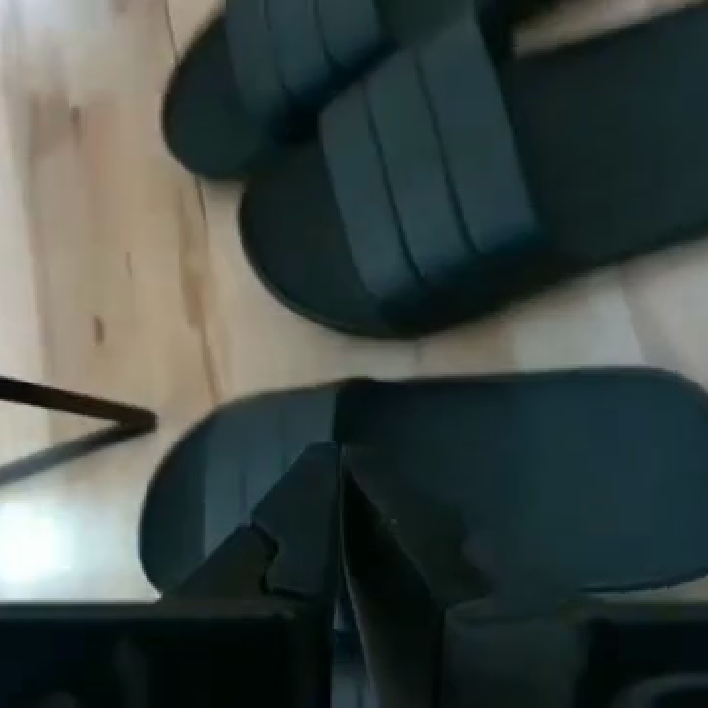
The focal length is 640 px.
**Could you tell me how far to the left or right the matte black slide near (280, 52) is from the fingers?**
left: 1.1 cm

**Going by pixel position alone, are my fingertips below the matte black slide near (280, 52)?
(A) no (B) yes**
(B)

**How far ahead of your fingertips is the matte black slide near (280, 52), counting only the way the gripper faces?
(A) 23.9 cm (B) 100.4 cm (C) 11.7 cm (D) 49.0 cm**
(A)

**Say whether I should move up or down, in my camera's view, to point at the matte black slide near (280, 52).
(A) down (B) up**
(B)

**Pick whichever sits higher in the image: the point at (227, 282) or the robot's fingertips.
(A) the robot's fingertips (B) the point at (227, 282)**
(B)

